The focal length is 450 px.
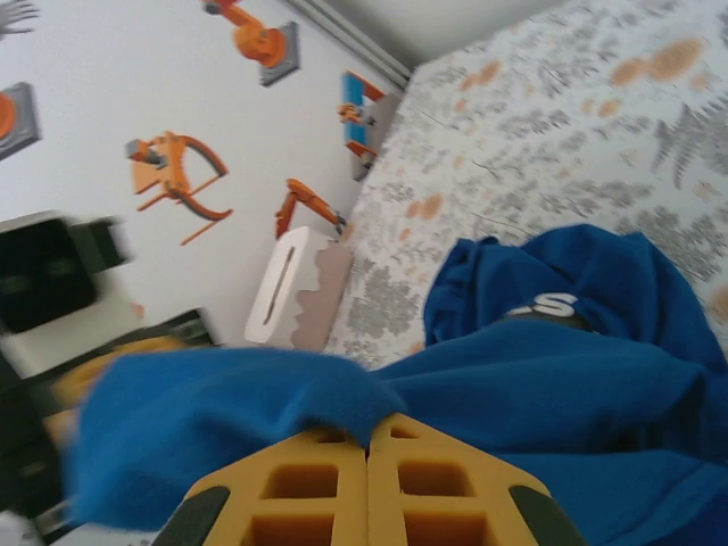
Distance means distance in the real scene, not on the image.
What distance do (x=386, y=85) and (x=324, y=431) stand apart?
88.8cm

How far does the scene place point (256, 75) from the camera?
29.94 inches

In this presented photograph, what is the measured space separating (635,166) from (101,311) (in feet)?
1.30

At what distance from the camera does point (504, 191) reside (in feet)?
1.61

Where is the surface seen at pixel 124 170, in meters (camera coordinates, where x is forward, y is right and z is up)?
(0.693, -0.375, 0.159)

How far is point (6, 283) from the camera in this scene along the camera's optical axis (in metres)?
0.17

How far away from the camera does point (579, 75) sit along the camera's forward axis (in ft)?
1.52

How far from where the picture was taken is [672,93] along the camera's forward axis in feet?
1.21

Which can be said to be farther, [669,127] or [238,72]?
[238,72]

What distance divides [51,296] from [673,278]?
35.4 centimetres

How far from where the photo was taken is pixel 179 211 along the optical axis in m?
0.74

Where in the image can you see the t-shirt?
(546, 377)

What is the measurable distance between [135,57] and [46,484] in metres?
0.68

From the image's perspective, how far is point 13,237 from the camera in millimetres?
171

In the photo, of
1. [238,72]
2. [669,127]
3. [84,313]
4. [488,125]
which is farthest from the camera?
[238,72]

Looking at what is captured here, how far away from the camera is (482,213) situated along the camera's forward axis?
0.51 meters

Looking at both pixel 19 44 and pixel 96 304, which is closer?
pixel 96 304

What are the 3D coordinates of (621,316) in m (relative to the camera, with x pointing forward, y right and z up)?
(0.307, 0.177, -0.031)
